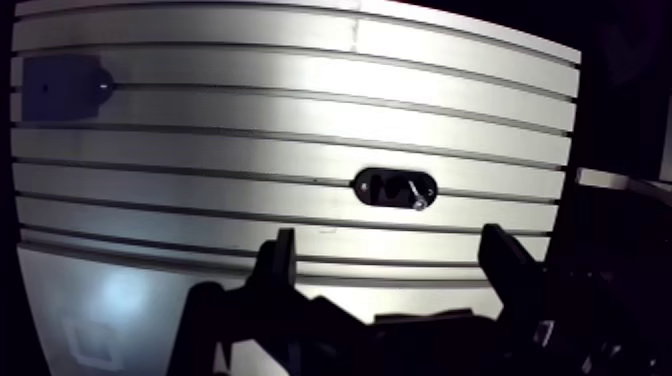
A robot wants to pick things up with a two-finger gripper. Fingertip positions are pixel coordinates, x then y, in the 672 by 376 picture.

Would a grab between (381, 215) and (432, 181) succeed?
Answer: Yes

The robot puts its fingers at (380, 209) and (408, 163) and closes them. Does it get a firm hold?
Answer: No

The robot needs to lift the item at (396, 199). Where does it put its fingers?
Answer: [[410, 223], [424, 168]]

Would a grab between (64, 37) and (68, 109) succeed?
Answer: No

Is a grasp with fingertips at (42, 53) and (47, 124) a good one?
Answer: Yes

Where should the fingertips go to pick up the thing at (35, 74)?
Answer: [[64, 125], [67, 49]]

